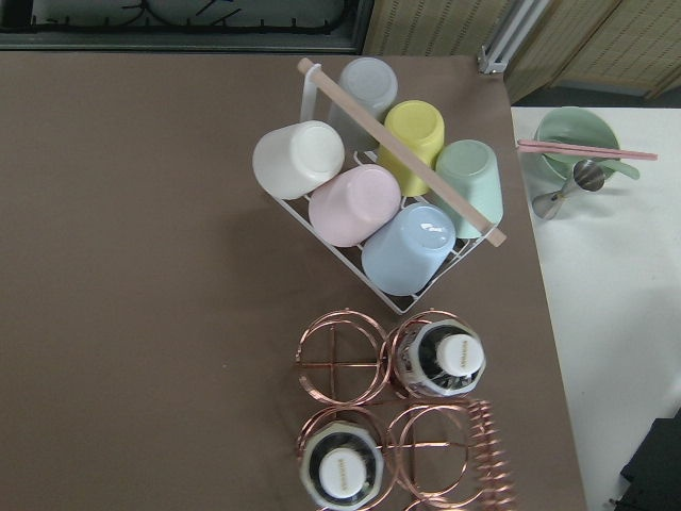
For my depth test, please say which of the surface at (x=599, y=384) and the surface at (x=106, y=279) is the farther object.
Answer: surface at (x=599, y=384)
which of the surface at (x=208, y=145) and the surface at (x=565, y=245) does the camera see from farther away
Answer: surface at (x=565, y=245)
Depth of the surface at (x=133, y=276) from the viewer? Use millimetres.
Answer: 497
